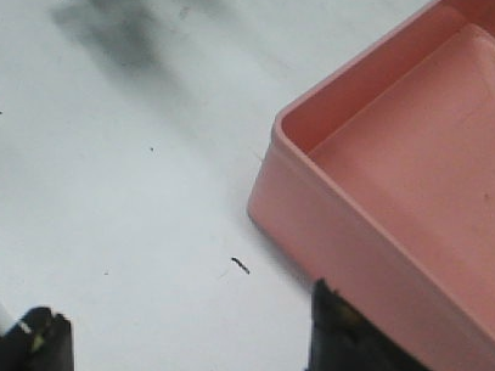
Along the gripper's pointing direction, the pink bin at <414, 181> lies ahead of the fingertips by 0.31 metres.
The TCP must translate sideways to align with the pink bin at <414, 181>, by 0.17 metres to the right.
